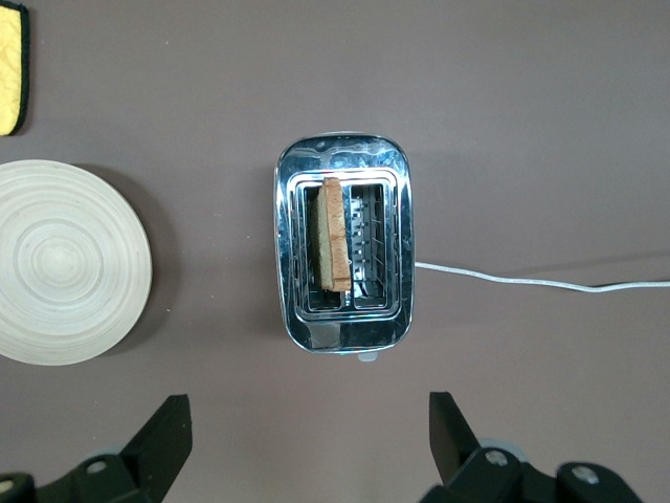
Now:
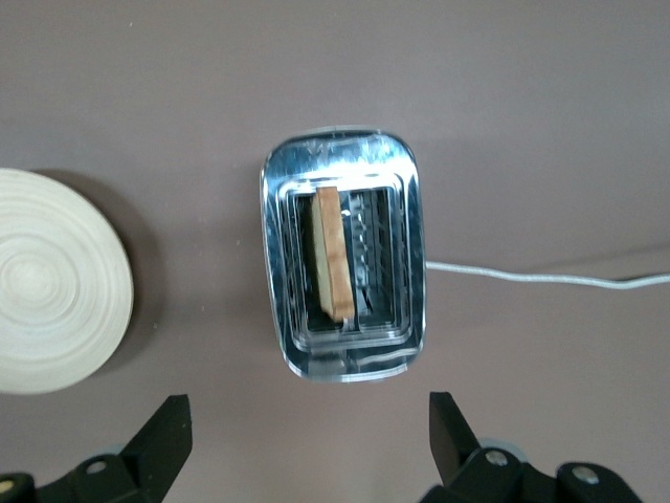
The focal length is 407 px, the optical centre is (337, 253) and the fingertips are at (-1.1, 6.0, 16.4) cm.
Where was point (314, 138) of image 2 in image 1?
[322, 139]
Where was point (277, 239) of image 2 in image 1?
[287, 223]
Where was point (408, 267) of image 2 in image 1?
[399, 254]
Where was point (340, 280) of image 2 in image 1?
[340, 258]
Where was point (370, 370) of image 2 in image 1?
[362, 344]
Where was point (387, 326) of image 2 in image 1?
[380, 307]
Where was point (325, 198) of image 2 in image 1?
[329, 187]
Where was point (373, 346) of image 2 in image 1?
[366, 321]
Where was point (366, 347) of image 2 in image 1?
[360, 322]
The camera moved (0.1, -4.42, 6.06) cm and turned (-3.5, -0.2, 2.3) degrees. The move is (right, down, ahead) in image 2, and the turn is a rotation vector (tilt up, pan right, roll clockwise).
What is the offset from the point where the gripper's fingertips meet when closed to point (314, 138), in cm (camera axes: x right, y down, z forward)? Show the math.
Same point in image 1: (322, 139)
Lens distortion: small
Corrected for the turn = (322, 139) rotated by (3.5, 0.2, -2.3) degrees = (318, 112)
Shift in y = 112 - 138 = -26 px
Pixels from centre = 112 - 253 = -141 px
Depth = (focal length * move down - pixels from centre * move ahead) / shift = (407 * (-4.42) - (-141) * 6.06) / (-26) = (-1798.94 - (-854.46)) / (-26) = -944.48 / (-26) = 36.3 cm
Right of the camera = (x - centre x) * depth / focal length = (314 - 337) * 36.3 / 407 = -2.1 cm
Down from the camera = (y - centre y) * depth / focal length = (138 - 253) * 36.3 / 407 = -10.3 cm
Offset = (right, down, depth) - fingertips = (-2.1, -10.3, 36.3) - (-1.1, 6.0, 16.4) = (-1.0, -16.3, 19.9) cm
Is that point where the fingertips would close? no
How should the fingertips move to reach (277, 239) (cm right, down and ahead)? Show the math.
Same point in image 1: (287, 223)
Lens distortion: small
Corrected for the turn = (287, 223) rotated by (3.5, 0.2, -2.3) degrees = (286, 200)
Shift in y = 200 - 239 = -39 px
Pixels from centre = 200 - 253 = -53 px
Depth = (focal length * move down - pixels from centre * move ahead) / shift = (407 * (-4.42) - (-53) * 6.06) / (-39) = (-1798.94 - (-321.18)) / (-39) = -1477.76 / (-39) = 37.9 cm
Right of the camera = (x - centre x) * depth / focal length = (277 - 337) * 37.9 / 407 = -5.6 cm
Down from the camera = (y - centre y) * depth / focal length = (239 - 253) * 37.9 / 407 = -1.3 cm
Offset = (right, down, depth) - fingertips = (-5.6, -1.3, 37.9) - (-1.1, 6.0, 16.4) = (-4.5, -7.3, 21.5) cm
Is that point where the fingertips would close? no
